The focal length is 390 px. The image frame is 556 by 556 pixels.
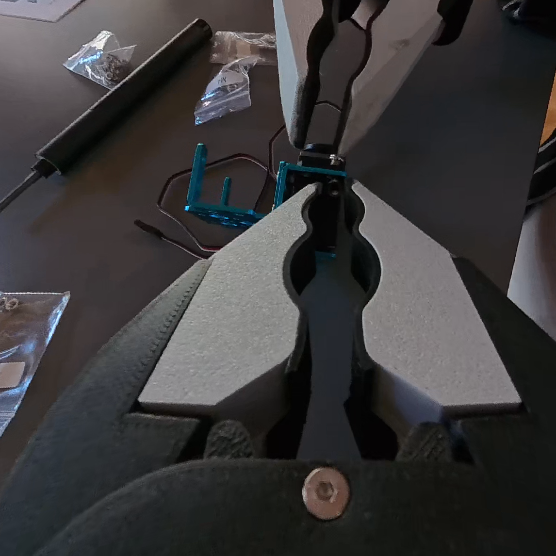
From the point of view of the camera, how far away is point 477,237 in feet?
0.598

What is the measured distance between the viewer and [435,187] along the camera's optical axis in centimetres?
19.9

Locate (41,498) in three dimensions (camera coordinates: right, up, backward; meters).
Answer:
(-0.031, -0.029, -0.065)

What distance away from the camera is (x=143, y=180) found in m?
0.236

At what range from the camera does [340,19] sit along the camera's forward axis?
171 millimetres

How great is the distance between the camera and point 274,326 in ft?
0.267

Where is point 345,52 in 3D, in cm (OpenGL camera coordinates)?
(5.1, 16.9, -26.4)

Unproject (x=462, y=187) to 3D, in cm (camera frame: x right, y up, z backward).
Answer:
(10.2, 5.1, -19.6)

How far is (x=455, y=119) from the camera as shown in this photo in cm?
21.8

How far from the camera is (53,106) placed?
0.281 metres

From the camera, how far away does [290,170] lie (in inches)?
5.70

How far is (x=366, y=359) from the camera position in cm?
7.3
